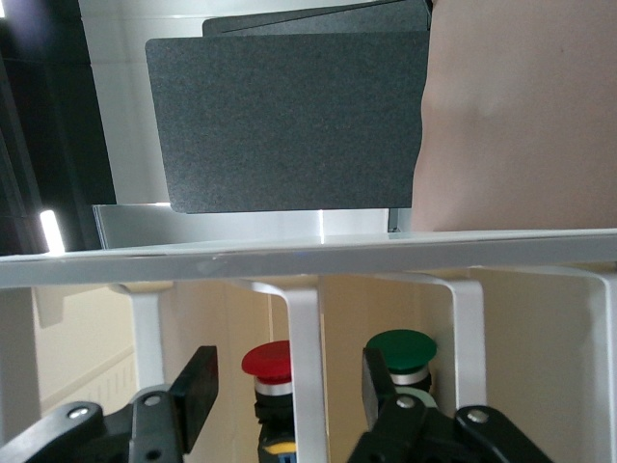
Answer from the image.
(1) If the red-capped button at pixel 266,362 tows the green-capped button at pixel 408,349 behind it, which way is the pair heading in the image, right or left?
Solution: left
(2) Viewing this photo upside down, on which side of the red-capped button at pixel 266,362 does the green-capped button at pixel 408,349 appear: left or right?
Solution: left
